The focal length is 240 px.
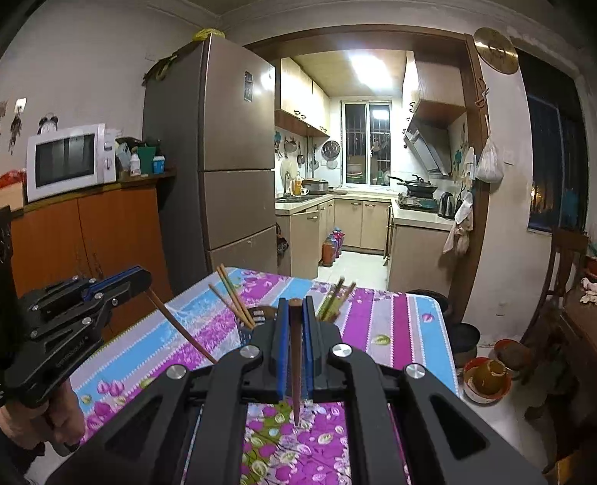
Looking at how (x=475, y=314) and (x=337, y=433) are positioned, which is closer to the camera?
(x=337, y=433)

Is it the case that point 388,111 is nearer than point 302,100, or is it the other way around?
point 302,100

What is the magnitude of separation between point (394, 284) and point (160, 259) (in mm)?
1601

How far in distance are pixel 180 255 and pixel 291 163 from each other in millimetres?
2262

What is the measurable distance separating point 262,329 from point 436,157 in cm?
229.2

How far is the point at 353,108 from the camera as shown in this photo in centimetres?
317.6

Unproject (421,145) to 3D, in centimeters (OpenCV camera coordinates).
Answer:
(129.8, -103.5, 211.1)

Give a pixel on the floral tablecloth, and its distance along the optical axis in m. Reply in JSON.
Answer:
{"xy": [376, 326], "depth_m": 0.537}

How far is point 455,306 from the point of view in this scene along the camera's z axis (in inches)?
54.40

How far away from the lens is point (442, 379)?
342 mm

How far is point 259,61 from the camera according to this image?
1035mm

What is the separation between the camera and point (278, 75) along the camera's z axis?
1.73 metres

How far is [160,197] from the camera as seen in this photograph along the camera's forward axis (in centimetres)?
109.1

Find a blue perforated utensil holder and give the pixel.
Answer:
(252,328)

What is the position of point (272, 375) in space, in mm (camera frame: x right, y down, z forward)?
(-9, 44, 69)

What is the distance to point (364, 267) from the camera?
2723mm

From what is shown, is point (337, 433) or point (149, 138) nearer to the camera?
point (337, 433)

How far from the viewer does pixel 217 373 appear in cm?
6.4

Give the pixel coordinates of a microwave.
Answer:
[69, 160]

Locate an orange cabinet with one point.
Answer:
(91, 241)

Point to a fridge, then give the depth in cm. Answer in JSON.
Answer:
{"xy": [233, 156], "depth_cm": 103.6}

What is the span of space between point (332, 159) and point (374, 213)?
3.566ft
